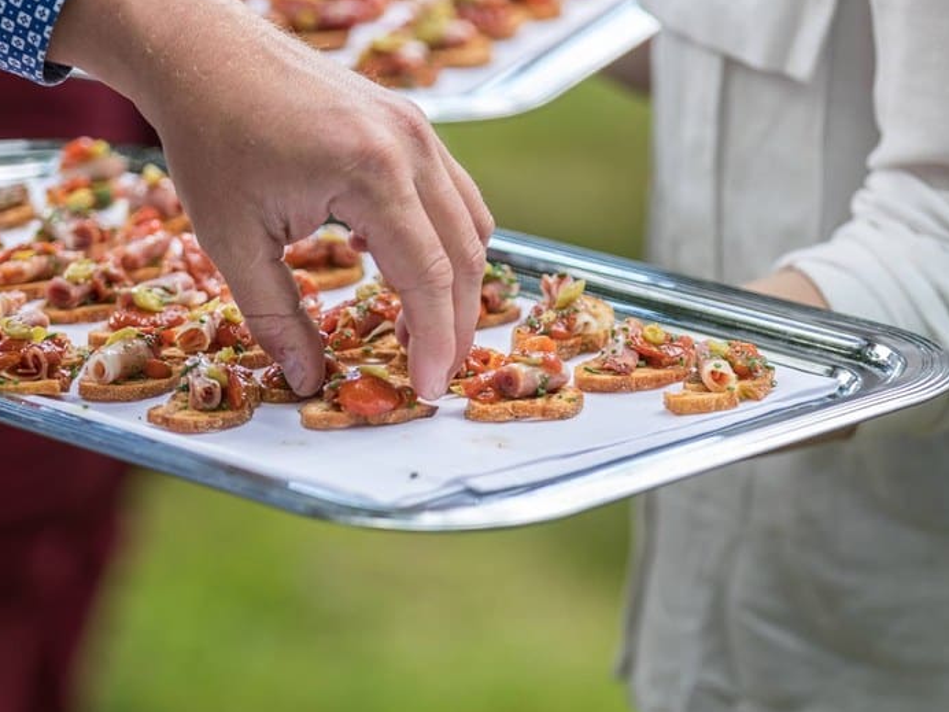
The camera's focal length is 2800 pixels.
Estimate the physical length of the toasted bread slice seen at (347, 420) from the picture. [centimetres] Roughly 5.3 cm.
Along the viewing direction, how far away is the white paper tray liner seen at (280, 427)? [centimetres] Roughly 111.1 cm.
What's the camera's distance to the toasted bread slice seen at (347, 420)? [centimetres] Roughly 110.3 cm.
